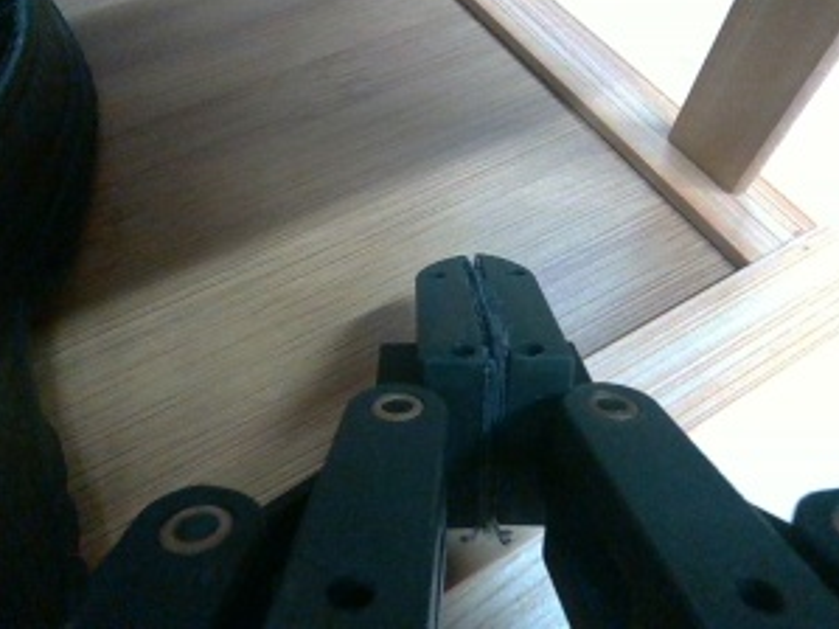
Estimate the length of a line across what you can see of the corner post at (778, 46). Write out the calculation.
Actual size ≈ 2.0 cm
Opposite edges: (730, 12), (821, 77)
Size in the image = √((821 - 730)² + (77 - 12)²) = 112 px
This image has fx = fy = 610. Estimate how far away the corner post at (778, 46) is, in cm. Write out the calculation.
Depth = focal length · actual size / size in the image = 610 · 2.0 / 112 = 10.9 cm
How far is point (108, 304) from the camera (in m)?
0.12
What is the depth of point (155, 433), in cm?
10.4
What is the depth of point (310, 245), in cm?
12.6
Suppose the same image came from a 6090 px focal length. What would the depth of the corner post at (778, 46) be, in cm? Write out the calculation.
Depth = focal length · actual size / size in the image = 6090 · 2.0 / 112 = 108.8 cm
